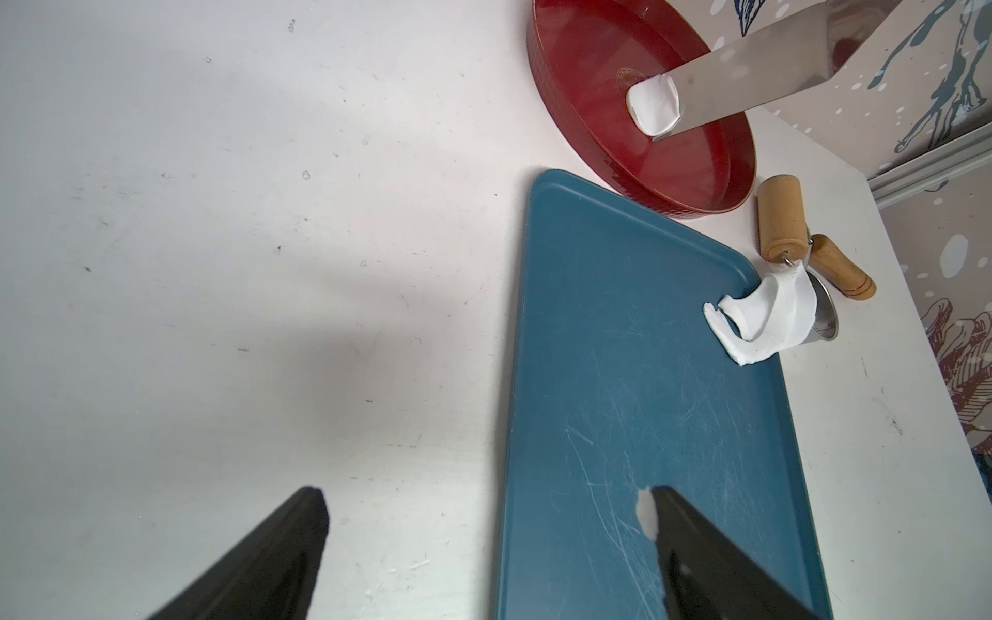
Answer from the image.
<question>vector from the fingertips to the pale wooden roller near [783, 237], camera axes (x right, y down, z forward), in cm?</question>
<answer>(30.9, -11.4, 27.0)</answer>
